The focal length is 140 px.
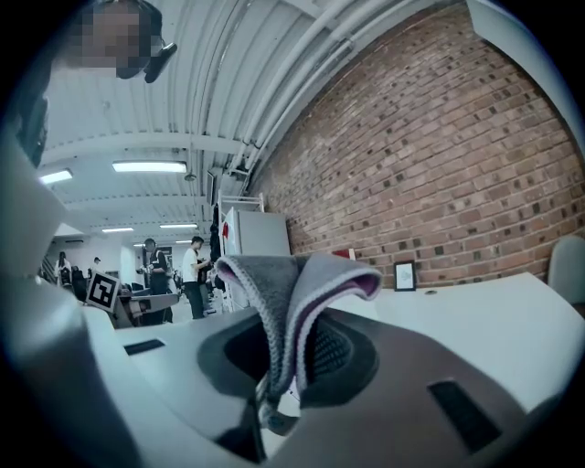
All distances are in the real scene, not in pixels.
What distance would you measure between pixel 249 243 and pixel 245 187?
6.062ft

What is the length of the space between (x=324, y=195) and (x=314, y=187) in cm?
13.8

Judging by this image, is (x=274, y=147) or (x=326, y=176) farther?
(x=274, y=147)

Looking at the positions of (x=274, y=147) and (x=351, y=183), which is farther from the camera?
(x=274, y=147)

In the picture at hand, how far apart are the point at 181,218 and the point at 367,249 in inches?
194.22

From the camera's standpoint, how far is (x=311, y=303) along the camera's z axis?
76 millimetres

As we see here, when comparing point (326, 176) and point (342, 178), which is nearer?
point (342, 178)

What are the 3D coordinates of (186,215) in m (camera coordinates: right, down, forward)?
(-3.305, -0.604, 3.573)

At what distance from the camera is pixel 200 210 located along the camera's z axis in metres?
3.44

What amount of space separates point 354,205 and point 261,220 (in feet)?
2.72

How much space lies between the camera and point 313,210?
3.965 ft

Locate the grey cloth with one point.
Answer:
(295, 279)

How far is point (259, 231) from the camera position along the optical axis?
1248mm

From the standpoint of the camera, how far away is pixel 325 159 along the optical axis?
105.0 centimetres

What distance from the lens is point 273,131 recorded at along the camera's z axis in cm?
142.5

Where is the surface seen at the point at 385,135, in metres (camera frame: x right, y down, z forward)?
(0.552, -0.605, 0.640)

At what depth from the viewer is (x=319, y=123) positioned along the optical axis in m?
1.08

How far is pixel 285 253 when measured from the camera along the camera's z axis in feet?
4.48
